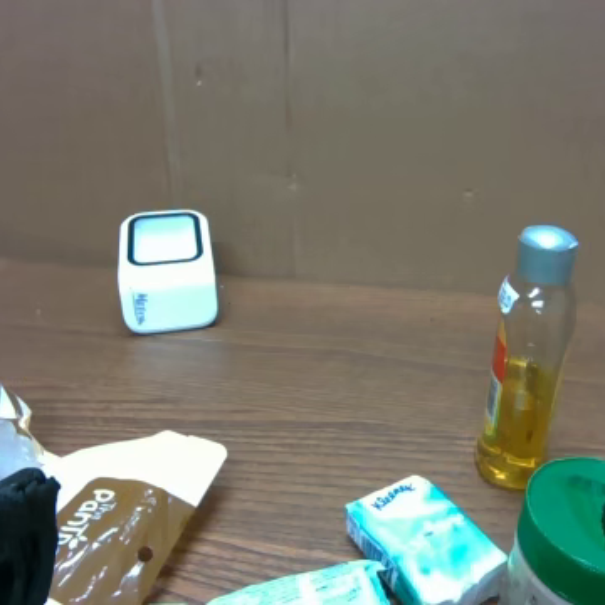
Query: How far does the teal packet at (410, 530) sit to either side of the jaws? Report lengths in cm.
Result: 3.3 cm right
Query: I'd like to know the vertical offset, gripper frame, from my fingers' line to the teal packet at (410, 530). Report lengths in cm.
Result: 15.5 cm down
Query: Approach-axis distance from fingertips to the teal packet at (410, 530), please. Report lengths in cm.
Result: about 13.6 cm
